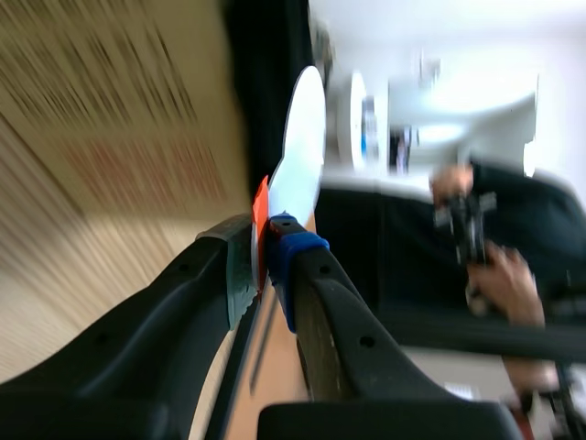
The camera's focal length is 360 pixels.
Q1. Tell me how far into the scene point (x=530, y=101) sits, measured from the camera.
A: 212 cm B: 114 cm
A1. A

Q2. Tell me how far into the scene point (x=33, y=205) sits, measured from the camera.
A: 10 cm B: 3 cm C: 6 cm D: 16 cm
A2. D

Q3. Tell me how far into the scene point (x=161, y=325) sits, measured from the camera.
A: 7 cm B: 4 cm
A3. A

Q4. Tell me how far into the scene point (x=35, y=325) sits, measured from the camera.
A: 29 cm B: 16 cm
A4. B

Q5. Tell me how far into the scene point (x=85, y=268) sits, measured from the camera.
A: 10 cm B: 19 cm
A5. B

